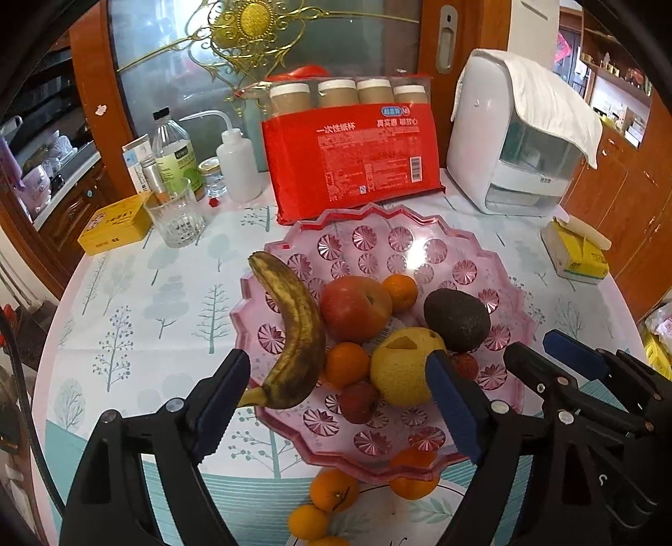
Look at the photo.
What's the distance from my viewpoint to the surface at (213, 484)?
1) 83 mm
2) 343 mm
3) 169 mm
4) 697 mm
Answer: 3
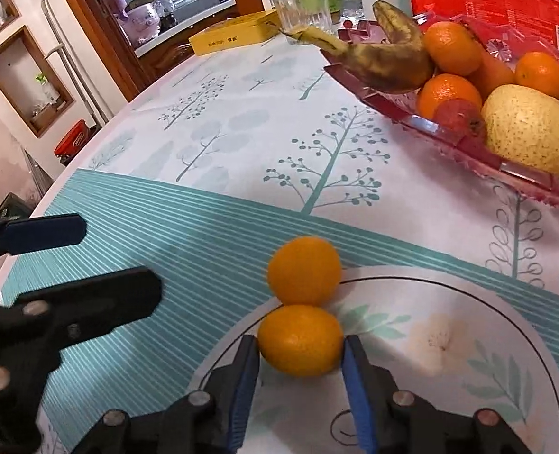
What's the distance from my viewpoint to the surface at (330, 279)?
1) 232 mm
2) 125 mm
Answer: 2
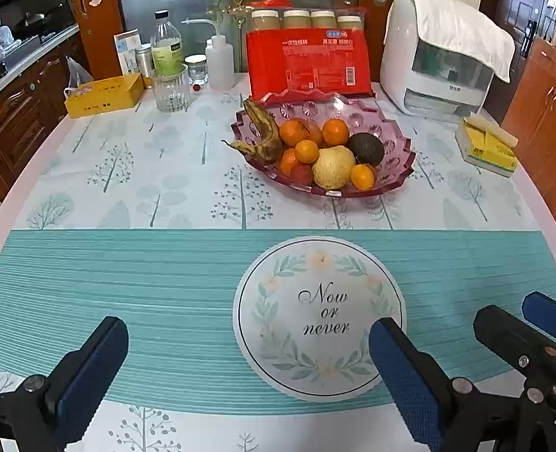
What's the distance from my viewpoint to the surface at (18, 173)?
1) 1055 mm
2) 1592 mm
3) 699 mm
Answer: 1
